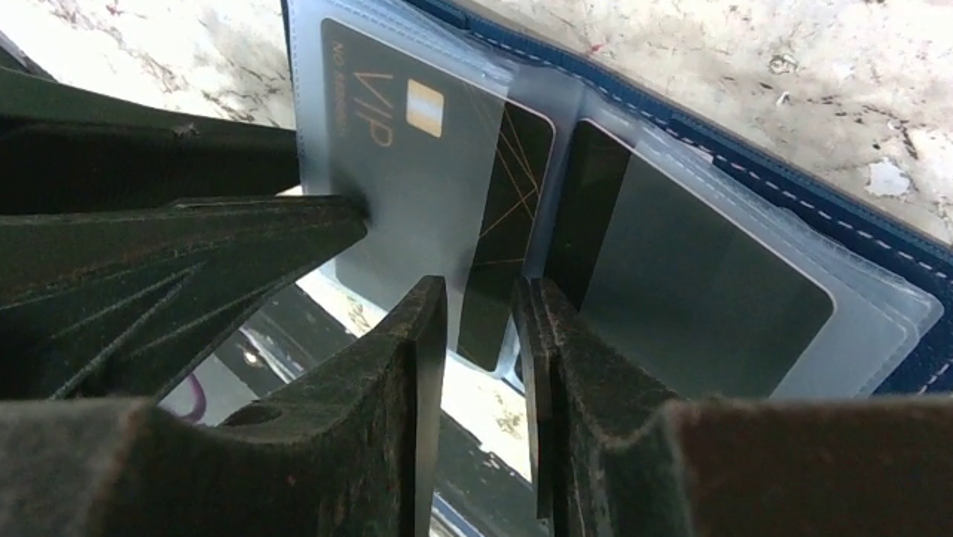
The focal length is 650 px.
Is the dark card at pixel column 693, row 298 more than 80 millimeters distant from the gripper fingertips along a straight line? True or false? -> false
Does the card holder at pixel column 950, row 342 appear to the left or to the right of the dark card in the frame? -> right
